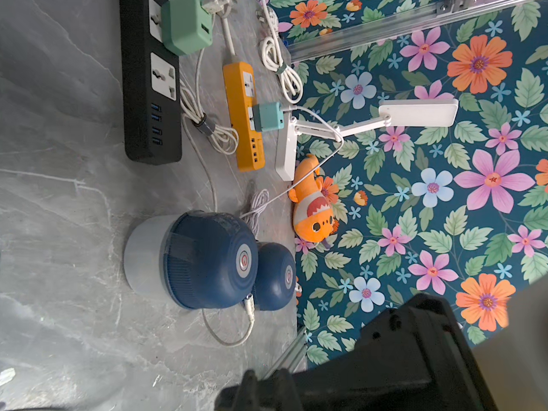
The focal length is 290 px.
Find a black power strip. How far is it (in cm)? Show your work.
Pixel: (148, 75)
Edges: (121, 74), (179, 71)
Apparent size = √((179 - 121)² + (74 - 71)²) = 58 px
True size ≈ 5.7 cm
Distance from the camera = focal length × true size / apparent size = 290 × 5.7 / 58 = 28.5 cm
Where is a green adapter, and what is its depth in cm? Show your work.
Pixel: (184, 21)
Edges: (162, 33), (212, 16)
Apparent size = √((212 - 162)² + (33 - 16)²) = 53 px
True size ≈ 5.2 cm
Distance from the camera = focal length × true size / apparent size = 290 × 5.2 / 53 = 28.5 cm
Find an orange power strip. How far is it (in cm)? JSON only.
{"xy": [244, 114], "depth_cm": 46.0}
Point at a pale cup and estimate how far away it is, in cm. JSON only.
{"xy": [143, 256], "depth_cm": 26.1}
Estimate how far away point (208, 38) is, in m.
0.28
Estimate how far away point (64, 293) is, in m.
0.23
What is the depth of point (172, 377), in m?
0.34
